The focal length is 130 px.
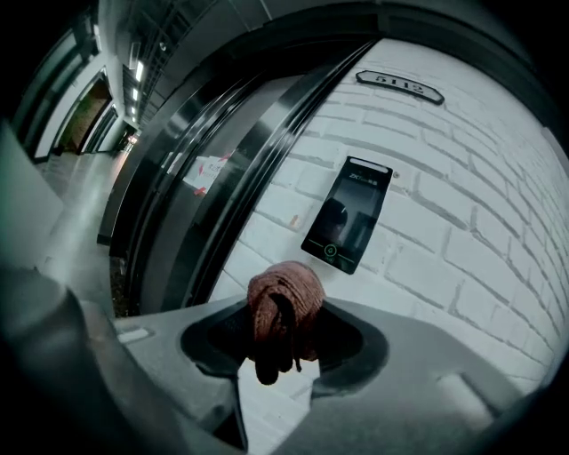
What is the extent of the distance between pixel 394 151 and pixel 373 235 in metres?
0.158

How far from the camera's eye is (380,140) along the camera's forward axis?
0.190 meters

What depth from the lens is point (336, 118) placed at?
23.3 centimetres

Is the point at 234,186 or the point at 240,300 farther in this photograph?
the point at 234,186

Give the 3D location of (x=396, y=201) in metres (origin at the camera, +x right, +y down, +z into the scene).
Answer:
(0.161, -0.038, 0.162)

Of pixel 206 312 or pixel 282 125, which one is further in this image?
pixel 282 125

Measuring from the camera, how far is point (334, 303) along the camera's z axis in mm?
79

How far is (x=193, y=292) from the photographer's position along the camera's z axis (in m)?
0.212

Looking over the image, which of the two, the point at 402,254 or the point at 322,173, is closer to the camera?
the point at 402,254

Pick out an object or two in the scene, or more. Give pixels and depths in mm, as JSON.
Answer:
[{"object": "bunched reddish-brown cloth", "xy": [284, 312], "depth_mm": 75}]

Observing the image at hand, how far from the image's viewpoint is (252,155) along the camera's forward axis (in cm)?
22.2

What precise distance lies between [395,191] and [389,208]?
30 mm

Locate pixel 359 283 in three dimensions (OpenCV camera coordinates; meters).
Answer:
(0.096, 0.074, 0.157)

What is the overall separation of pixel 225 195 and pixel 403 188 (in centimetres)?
28.9

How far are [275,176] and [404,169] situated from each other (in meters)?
0.224

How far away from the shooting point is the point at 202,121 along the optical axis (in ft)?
2.628

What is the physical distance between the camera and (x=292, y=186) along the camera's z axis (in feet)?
0.742

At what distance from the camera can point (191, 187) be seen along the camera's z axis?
690 mm
